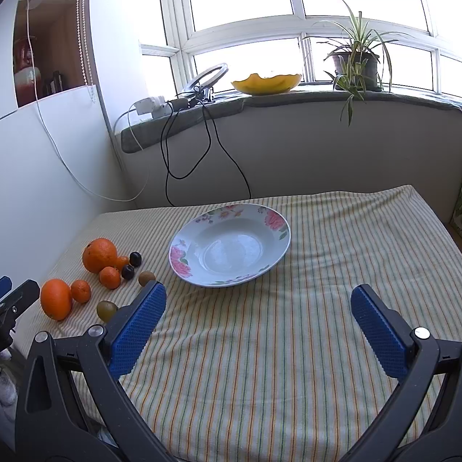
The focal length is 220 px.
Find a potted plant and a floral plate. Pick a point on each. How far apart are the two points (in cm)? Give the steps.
Potted plant: pixel (357, 64), depth ≈ 35.1 cm
Floral plate: pixel (277, 228), depth ≈ 32.8 cm
Offset in the image plane ≈ 38.6 cm
Depth offset = 35.1 - 32.8 = 2.3 cm
Total distance = sqrt(offset in the image plane^2 + depth offset^2) = sqrt(38.6^2 + 2.3^2) = 38.7 cm
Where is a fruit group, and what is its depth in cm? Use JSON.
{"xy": [99, 255], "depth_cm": 31.6}
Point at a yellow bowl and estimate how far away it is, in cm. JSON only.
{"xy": [266, 84], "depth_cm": 48.2}
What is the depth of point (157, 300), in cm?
9.7
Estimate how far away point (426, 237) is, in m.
0.272
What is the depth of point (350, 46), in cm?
41.5
